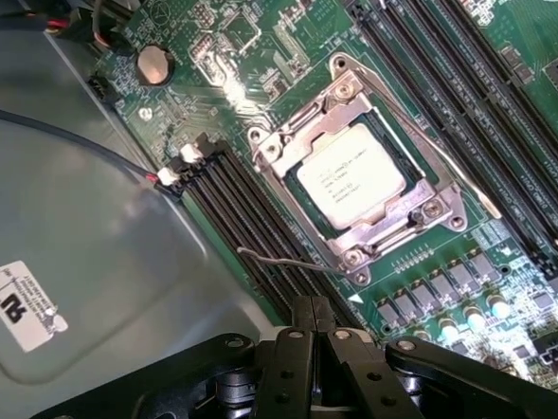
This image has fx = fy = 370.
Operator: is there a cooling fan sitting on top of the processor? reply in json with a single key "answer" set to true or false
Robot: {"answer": false}
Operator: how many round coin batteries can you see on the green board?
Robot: just one
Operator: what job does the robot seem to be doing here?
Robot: it seems to be working on the inside of a computer, around the processor socket.
Operator: How far back from the lens is point 424,400?
Robot: about 97 millimetres
Operator: what depth is the motherboard at 291,16 at
Robot: about 182 millimetres
Operator: Need depth of point 287,217 from the camera.
Robot: about 208 millimetres
Operator: Find the distance between the cpu at 350,174 and the camera.
Robot: about 184 millimetres
